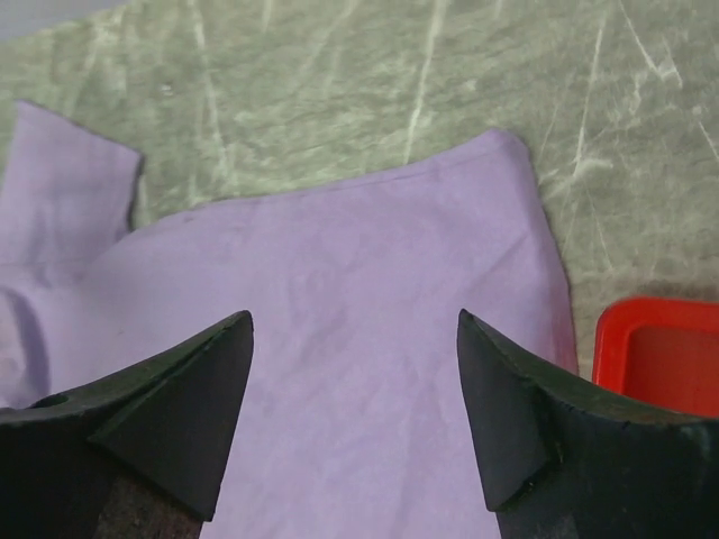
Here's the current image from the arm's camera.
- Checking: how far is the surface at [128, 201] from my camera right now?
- 432 mm
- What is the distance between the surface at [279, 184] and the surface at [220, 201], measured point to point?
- 62 mm
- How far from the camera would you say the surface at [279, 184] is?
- 372 mm
